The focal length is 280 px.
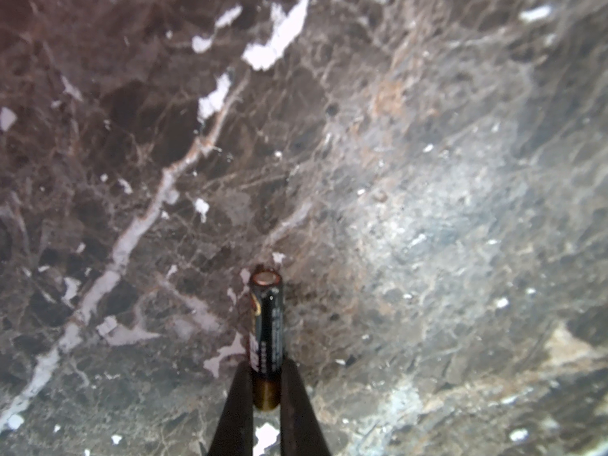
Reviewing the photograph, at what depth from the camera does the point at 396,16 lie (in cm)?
6.9

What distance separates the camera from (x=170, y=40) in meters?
0.07

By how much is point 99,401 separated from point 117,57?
113 mm

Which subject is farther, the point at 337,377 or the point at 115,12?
the point at 337,377

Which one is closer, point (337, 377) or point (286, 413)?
point (286, 413)

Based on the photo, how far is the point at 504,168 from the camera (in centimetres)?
8.3

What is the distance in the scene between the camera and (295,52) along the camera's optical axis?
0.227 ft

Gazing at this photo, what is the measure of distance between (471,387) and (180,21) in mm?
138

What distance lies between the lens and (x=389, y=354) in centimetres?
9.9

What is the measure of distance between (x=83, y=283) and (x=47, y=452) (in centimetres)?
8.1

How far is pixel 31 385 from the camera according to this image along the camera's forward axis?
9.4 cm

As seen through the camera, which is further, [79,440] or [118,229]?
[79,440]

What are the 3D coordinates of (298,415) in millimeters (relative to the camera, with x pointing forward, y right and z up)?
(71, -2, -43)

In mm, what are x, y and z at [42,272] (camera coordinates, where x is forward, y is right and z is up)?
(81, -87, -14)

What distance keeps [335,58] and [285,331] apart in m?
0.08

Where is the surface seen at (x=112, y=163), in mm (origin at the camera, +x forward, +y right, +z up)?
(73, -56, 18)

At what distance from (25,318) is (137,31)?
0.10m

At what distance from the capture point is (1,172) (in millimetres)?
71

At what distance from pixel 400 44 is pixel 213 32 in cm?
4.7

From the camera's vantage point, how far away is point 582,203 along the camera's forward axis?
88mm

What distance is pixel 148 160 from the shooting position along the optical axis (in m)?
0.07
